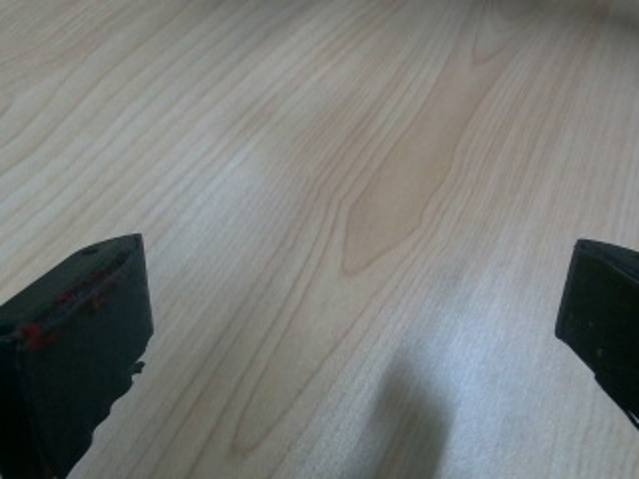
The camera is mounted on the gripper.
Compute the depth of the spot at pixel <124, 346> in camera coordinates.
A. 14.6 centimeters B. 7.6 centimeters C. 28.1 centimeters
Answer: B.
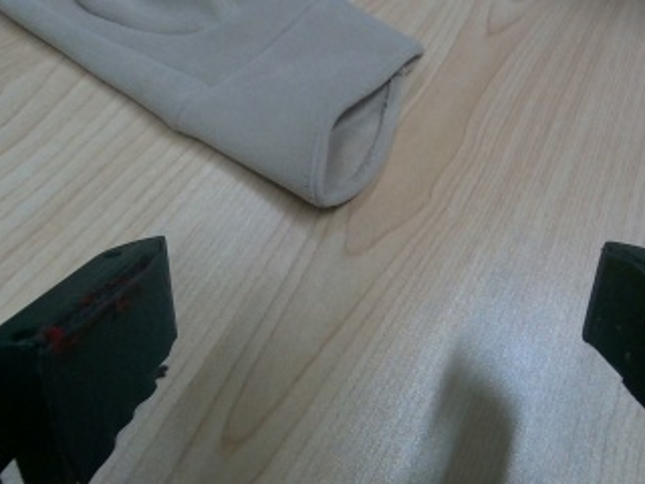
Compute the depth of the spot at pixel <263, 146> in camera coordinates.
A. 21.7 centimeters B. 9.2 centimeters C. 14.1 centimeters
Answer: C.
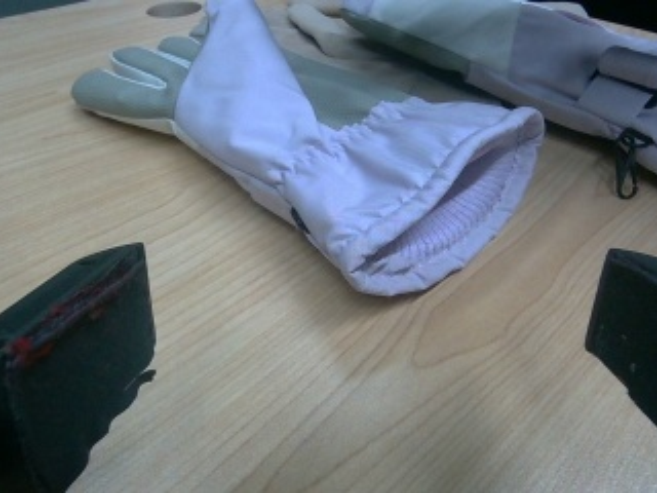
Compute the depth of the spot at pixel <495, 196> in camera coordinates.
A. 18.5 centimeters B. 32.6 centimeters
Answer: A.
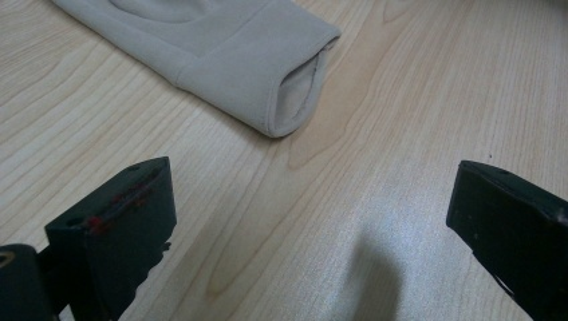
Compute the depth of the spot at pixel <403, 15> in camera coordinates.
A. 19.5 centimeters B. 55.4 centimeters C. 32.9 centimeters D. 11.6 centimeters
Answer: A.
